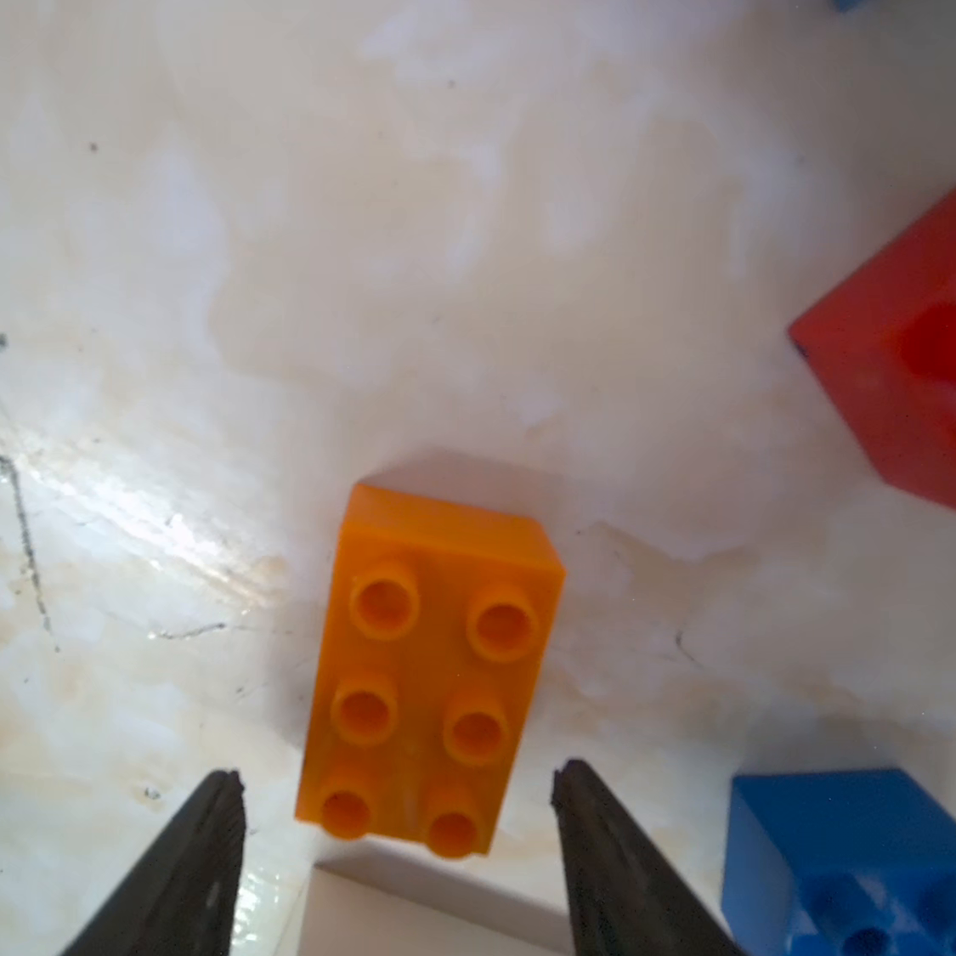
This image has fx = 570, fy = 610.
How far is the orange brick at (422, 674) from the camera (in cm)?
8.2
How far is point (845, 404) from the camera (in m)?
0.087
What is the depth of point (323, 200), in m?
0.086
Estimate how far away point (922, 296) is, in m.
0.071
